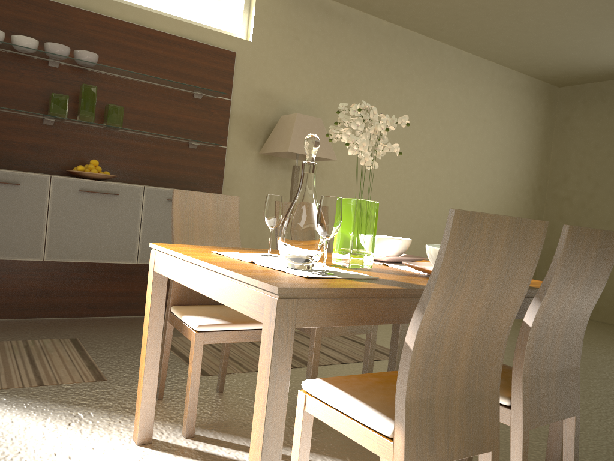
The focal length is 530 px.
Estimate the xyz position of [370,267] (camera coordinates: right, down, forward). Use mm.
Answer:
(234, 136, 1964)

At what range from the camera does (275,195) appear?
6.49ft

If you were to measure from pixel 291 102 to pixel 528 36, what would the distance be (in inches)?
103

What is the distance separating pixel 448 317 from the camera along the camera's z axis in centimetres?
129

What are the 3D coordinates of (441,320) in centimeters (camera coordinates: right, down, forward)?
(32, 22, 128)

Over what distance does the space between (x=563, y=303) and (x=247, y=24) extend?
12.8 feet

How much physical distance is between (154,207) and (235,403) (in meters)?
1.81

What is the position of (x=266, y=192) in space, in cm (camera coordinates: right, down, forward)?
(-37, -35, 484)

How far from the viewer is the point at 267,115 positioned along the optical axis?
15.7 feet

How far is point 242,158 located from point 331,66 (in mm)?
1311

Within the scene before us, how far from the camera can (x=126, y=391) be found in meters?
2.63

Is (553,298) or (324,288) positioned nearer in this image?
(324,288)

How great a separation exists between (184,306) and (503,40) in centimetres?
476

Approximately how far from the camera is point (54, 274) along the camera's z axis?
3885 millimetres

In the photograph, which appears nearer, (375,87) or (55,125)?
(55,125)

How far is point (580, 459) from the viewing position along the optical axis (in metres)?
2.39

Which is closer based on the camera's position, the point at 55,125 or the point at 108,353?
the point at 108,353

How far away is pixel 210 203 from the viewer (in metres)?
2.66

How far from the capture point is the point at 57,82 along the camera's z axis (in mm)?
3787

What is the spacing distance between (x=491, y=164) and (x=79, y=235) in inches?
192

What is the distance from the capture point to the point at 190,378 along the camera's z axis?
85.8 inches

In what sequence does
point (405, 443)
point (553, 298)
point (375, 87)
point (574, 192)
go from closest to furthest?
point (405, 443), point (553, 298), point (375, 87), point (574, 192)

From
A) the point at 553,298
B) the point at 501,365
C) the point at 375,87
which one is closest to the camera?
the point at 501,365
